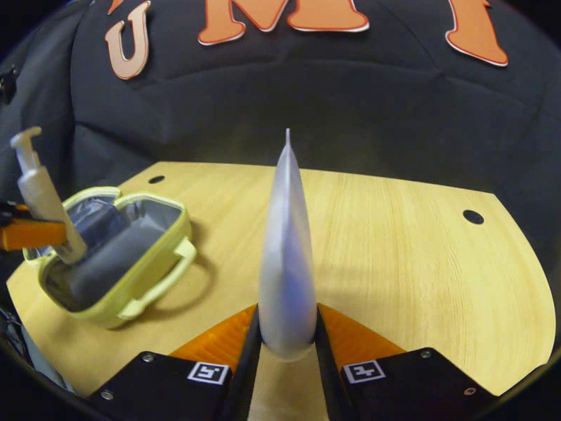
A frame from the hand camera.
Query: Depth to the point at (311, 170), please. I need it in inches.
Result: Maybe 21 in.
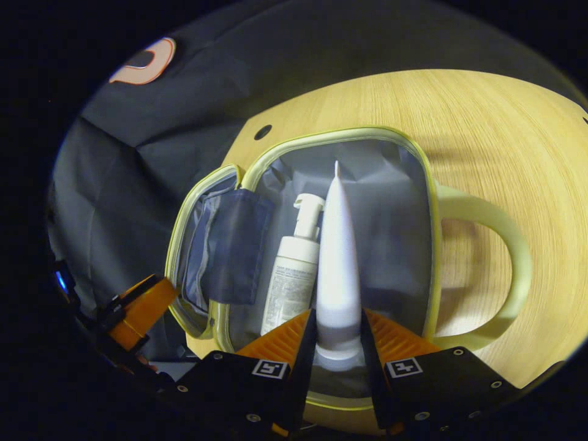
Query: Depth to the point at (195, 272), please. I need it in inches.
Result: Maybe 12 in.
